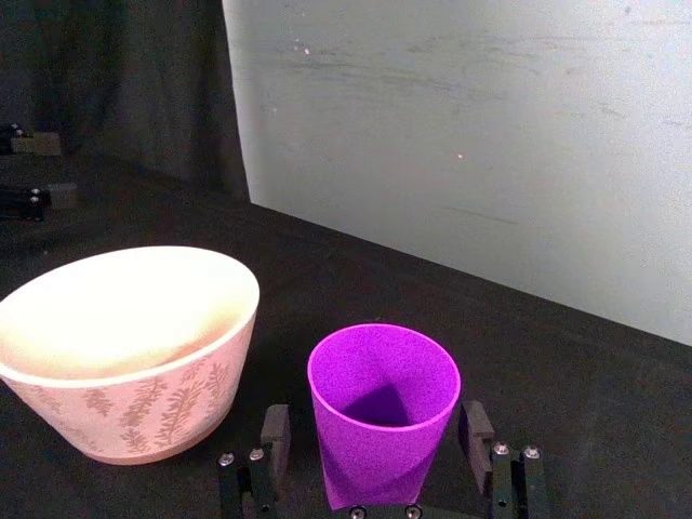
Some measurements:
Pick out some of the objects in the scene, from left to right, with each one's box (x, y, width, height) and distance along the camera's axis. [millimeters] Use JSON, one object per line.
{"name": "pink bowl", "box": [0, 247, 260, 218], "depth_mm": 195}
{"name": "purple plastic cup", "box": [308, 324, 154, 186], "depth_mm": 219}

